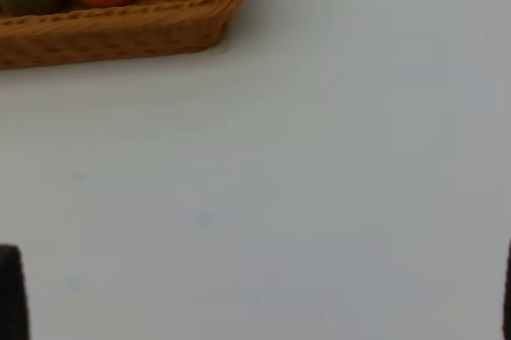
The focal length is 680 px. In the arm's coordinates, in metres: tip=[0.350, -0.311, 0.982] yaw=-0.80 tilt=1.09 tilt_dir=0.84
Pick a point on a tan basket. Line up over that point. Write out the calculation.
Tan basket: at (73, 31)
Going straight down, the gripper lands: below the image
Offset right in the image ≈ -0.156 m
Offset up in the image ≈ 0.309 m
Image right, in the arm's axes = (cos(yaw), sin(yaw)) = (cos(-0.80), sin(-0.80)) = (0.697, -0.717)
Image up, in the arm's axes = (-sin(yaw), cos(yaw)) = (0.717, 0.697)
Move = offset right × image right + offset up × image up = -0.156 × (0.697, -0.717) + 0.309 × (0.717, 0.697) = (0.113, 0.327) m
Goal = tip + move = (0.350, -0.311) + (0.113, 0.327) = (0.463, 0.016) m
Length of the move = √(0.113² + 0.327²) = 0.346 m
Lined up before moving (within 0.02 m)? 0.346 ≥ 0.02, so no
